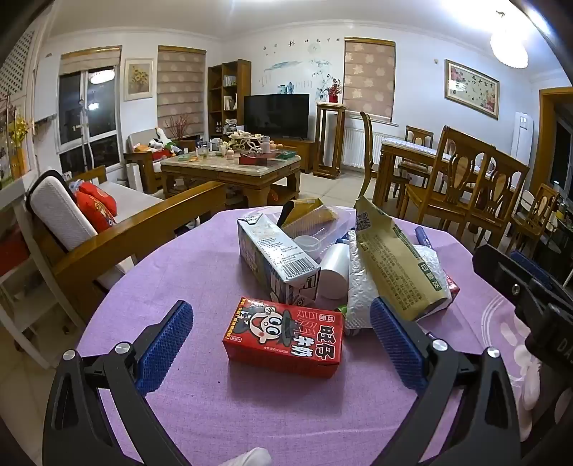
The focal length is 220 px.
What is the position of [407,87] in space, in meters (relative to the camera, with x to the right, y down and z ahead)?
(1.835, -2.214, 2.233)

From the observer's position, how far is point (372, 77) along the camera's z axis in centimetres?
242.6

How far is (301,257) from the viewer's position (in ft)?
0.654

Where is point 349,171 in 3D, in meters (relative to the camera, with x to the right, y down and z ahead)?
(1.093, -1.094, 3.294)

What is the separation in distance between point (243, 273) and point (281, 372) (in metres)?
0.125

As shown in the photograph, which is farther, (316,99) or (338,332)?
(316,99)

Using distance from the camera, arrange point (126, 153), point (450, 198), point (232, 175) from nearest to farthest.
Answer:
point (450, 198), point (232, 175), point (126, 153)

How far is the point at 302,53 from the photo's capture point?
2.657m

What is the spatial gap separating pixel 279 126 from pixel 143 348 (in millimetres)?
3590

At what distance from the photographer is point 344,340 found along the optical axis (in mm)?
178

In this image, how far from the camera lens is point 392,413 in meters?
0.114

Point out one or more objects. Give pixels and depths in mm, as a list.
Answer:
- purple cloth [201, 272]: 243 mm
- coffee table [233, 169]: 1653 mm
- red milk carton [283, 335]: 152 mm
- white cup [335, 269]: 211 mm
- tan snack bag [394, 265]: 169 mm
- grey-white carton [276, 258]: 199 mm

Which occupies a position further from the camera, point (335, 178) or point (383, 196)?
point (335, 178)

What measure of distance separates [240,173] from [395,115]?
100.88 inches

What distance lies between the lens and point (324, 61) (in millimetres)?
2591

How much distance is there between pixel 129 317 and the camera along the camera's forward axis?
173 millimetres

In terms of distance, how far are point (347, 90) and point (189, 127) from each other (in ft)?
9.061

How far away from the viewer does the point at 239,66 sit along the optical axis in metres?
2.902
